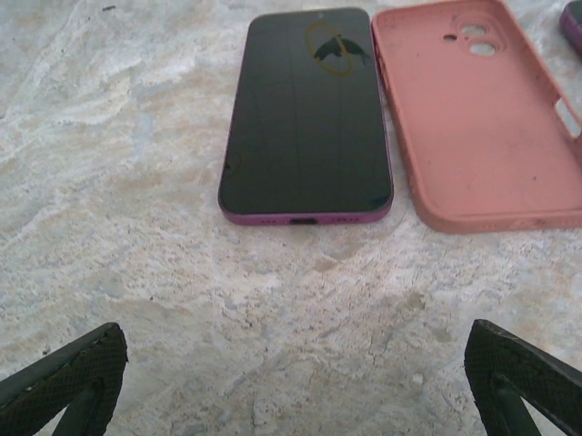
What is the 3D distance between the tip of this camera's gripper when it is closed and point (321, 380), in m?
0.026

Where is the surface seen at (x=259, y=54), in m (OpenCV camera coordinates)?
(-0.017, -0.090, 0.194)

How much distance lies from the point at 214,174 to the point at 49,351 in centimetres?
9.2

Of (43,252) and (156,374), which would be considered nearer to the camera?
(156,374)

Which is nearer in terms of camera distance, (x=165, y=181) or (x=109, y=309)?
(x=109, y=309)

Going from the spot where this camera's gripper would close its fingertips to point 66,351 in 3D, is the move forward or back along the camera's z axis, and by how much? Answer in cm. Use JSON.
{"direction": "back", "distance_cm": 2.0}

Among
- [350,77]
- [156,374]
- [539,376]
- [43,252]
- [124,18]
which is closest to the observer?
[539,376]

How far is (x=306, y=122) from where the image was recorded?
163 mm

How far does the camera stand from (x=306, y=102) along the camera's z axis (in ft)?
0.558

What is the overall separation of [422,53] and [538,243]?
11.7 cm

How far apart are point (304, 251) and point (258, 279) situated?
0.067 feet

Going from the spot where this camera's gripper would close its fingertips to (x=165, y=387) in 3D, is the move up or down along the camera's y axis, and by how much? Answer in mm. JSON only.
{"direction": "down", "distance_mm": 21}

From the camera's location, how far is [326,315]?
123mm

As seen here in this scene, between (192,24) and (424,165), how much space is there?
0.185 m

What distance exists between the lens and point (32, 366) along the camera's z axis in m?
0.070

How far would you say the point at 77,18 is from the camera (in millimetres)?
256

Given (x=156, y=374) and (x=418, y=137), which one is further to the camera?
(x=418, y=137)

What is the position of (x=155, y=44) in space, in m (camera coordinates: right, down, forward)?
(-0.086, -0.113, 0.228)

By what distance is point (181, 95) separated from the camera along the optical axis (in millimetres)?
196

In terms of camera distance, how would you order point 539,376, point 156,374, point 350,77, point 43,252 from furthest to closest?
point 350,77 > point 43,252 > point 156,374 > point 539,376

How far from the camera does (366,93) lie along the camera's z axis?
0.558ft

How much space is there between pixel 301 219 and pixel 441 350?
0.217 ft

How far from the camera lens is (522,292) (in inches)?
4.78

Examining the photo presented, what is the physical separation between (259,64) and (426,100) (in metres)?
0.088

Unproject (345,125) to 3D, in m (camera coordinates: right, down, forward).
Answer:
(0.025, -0.042, 0.160)

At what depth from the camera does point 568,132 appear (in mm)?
153

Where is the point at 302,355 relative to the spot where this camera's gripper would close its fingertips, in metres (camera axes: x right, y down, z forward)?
(0.003, 0.012, 0.021)
